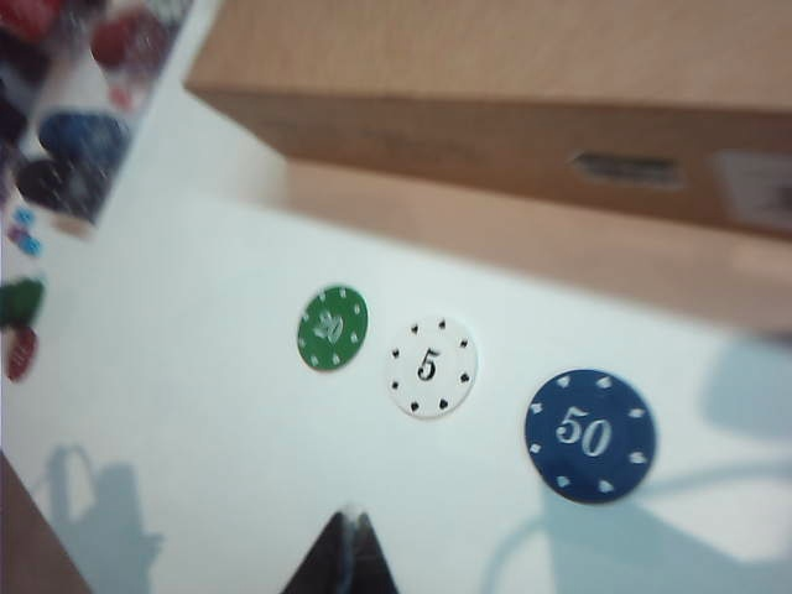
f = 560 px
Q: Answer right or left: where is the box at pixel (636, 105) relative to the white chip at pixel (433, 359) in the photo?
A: right
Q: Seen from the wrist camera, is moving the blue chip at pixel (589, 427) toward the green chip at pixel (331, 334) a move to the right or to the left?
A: left
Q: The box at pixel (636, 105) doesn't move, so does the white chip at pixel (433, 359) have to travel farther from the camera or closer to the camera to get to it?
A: closer
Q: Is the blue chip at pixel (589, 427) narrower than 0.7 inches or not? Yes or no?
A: no
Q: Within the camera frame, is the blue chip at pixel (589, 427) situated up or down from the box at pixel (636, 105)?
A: down
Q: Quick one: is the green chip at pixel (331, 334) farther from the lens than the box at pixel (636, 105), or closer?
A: farther
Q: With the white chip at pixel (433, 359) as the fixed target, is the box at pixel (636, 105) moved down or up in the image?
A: down
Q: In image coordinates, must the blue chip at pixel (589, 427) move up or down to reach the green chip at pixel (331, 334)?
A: up
